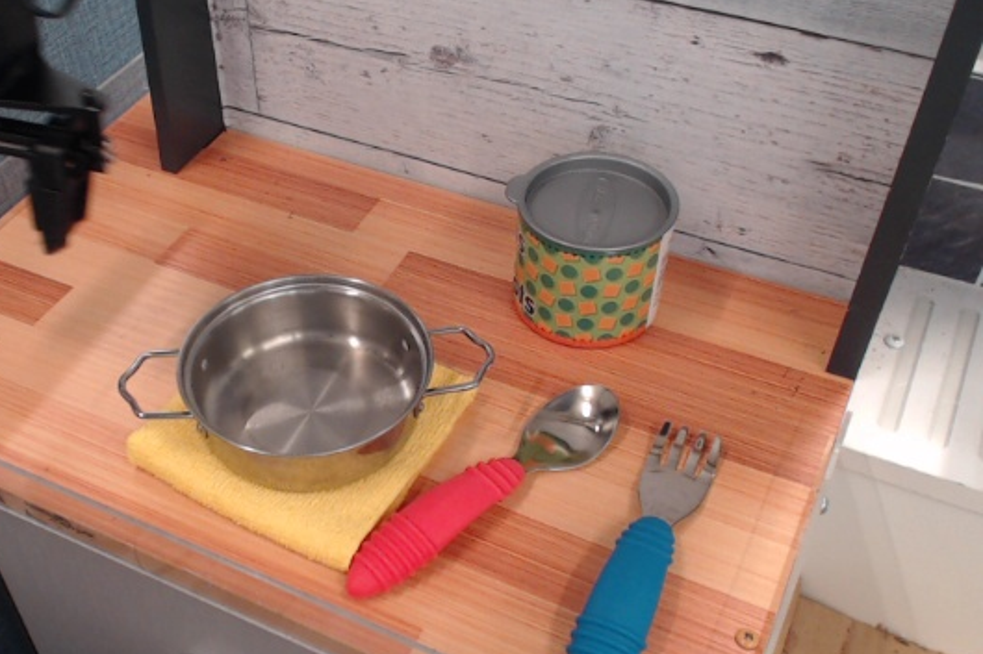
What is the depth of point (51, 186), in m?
0.416
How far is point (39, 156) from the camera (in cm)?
40.7
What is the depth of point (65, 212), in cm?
42.6
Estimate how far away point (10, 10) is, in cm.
39.9
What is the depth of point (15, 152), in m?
0.421
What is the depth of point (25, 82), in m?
0.408
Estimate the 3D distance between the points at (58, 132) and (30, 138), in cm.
1.3
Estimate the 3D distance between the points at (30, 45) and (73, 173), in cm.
5.1
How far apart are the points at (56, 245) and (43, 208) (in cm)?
1.9
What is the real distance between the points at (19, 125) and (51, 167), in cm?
2.5
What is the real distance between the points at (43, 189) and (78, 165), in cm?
1.6
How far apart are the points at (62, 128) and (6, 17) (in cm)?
4.2
